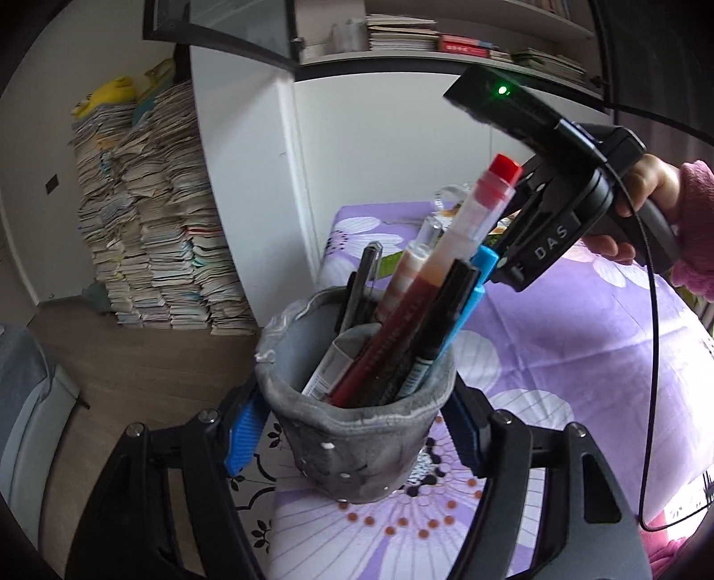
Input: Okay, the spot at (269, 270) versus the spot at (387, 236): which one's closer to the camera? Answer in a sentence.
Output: It's the spot at (387, 236).
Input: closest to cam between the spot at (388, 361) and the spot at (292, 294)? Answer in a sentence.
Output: The spot at (388, 361) is nearer.
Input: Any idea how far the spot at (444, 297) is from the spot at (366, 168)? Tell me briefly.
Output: 69.4 cm or so.
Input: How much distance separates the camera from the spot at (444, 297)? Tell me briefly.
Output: Roughly 7.0 cm from the viewpoint.
